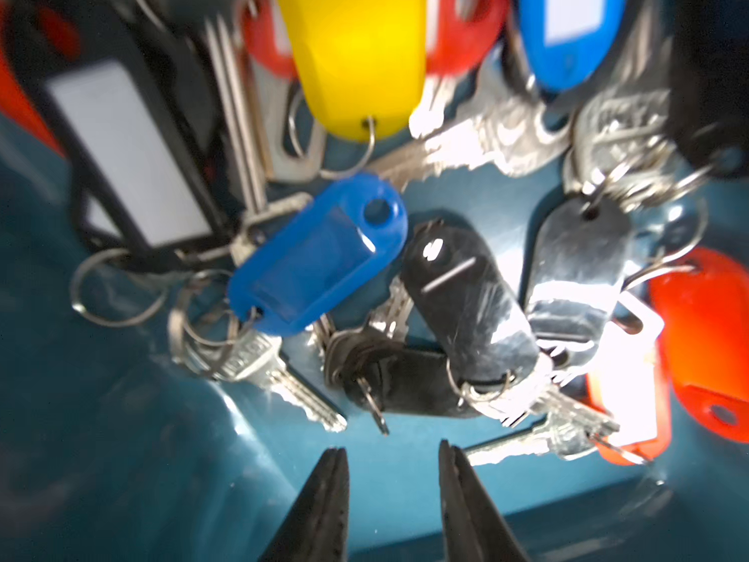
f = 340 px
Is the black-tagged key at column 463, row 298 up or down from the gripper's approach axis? up
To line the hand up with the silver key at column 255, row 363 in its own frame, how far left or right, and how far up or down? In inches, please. 1.5 inches left, 1.0 inches up
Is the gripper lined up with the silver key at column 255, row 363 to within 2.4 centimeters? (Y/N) N
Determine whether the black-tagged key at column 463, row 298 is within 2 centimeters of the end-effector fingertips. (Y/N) N
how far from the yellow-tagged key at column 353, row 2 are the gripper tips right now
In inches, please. 3.9 inches
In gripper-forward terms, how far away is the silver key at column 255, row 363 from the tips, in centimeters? 1.0 centimeters
